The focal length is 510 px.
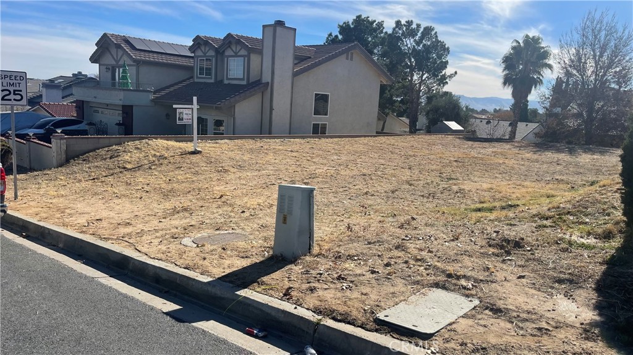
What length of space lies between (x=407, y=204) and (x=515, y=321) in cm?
568

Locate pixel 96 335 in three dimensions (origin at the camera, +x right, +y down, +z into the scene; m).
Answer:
(-2.06, 1.49, 4.81)

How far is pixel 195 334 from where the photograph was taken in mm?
4957

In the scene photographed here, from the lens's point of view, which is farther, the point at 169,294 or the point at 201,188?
the point at 201,188

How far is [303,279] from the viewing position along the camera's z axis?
19.4ft

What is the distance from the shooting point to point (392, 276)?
579 centimetres

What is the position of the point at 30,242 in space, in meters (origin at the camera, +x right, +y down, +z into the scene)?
(-4.73, 1.07, 8.48)

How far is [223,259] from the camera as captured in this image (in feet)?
22.3

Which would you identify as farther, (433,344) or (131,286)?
(131,286)

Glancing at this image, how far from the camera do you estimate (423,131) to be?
56000mm

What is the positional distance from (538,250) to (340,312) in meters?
2.82

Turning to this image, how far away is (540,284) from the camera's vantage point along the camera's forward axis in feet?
17.5

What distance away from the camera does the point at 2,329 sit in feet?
16.1

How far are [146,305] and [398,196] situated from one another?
6.77 m

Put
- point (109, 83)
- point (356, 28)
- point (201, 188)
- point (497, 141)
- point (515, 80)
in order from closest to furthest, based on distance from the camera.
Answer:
point (201, 188), point (497, 141), point (109, 83), point (515, 80), point (356, 28)

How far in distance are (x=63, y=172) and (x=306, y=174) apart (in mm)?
7178

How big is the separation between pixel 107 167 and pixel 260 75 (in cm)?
1581

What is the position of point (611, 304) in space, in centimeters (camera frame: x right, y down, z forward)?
(276, 119, 480)

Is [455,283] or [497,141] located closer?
[455,283]

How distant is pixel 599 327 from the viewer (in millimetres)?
4406

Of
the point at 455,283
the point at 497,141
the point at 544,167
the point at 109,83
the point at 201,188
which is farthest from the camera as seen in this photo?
the point at 109,83

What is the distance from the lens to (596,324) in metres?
4.46

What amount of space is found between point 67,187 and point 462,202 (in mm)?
9773
